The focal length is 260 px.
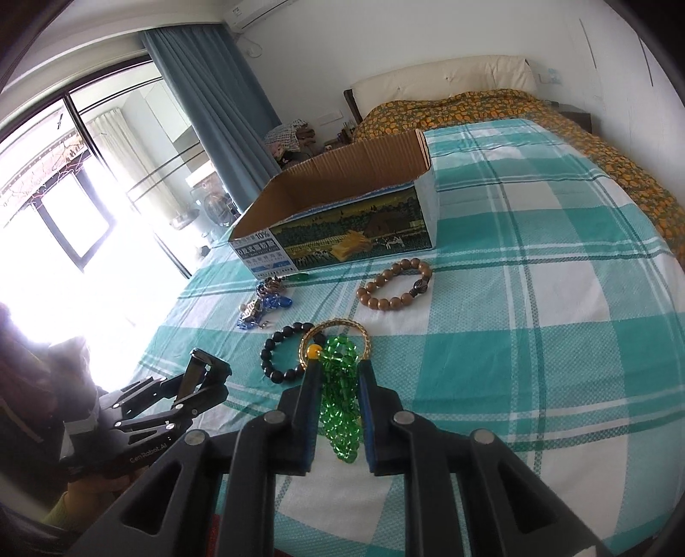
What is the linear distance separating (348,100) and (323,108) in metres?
0.317

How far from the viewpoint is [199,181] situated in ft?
7.889

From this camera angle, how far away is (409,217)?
0.851ft

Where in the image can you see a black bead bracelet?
(278, 356)

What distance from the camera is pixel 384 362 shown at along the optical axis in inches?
8.48

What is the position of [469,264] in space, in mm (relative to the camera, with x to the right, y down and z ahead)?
(135, -33, 245)

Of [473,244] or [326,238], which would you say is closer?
[473,244]

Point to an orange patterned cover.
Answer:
(557, 116)

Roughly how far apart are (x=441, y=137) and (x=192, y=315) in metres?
0.706

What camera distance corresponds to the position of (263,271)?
15.31 inches

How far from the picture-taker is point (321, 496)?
0.152 metres

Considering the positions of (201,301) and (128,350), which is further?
(128,350)

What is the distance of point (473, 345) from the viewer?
18.8 centimetres

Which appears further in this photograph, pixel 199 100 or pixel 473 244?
pixel 199 100

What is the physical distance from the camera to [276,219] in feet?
1.542

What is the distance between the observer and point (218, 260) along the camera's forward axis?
55.5cm

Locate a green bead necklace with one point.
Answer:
[341, 386]

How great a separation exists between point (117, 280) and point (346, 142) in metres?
2.926

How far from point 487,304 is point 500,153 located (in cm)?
36.8

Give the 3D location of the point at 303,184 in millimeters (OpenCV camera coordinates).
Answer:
(-65, -213, 470)
